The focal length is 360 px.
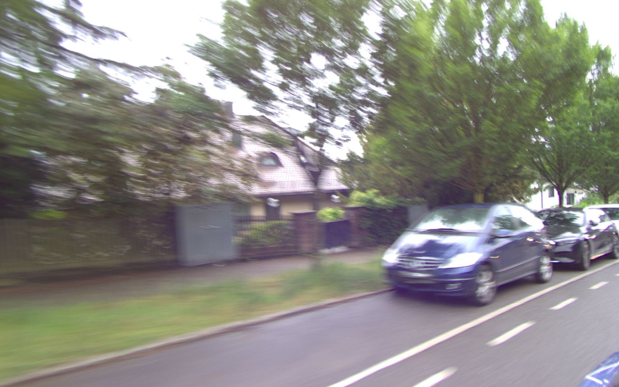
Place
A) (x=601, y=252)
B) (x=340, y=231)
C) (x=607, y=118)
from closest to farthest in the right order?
(x=601, y=252), (x=340, y=231), (x=607, y=118)

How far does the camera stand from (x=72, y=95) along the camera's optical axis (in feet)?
21.6

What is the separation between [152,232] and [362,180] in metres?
11.0

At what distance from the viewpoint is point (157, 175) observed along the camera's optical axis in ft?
33.3

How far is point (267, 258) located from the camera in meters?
10.3

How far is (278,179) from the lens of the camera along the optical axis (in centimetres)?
1904

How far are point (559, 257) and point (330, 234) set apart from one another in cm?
623

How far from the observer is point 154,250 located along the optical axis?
28.0ft

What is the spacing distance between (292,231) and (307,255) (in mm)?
834

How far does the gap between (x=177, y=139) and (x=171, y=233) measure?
7.17ft

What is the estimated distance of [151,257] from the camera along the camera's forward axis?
851 centimetres

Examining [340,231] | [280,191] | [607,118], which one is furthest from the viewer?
[280,191]

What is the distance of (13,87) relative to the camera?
670cm

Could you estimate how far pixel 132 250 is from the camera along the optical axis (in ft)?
29.7

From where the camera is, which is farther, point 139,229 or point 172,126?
point 139,229

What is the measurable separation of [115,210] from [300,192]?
10.7m

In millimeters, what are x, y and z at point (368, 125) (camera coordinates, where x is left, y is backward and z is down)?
(-1423, -8776, -1580)

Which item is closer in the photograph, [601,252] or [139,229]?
[139,229]

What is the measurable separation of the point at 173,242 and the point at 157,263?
0.61 m

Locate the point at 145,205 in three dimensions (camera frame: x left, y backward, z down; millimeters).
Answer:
(4005, -8788, 291)

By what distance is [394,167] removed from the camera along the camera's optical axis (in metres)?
14.9

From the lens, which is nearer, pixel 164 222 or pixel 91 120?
pixel 91 120

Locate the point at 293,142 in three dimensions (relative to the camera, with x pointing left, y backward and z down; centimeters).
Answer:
(32, -725, -98)
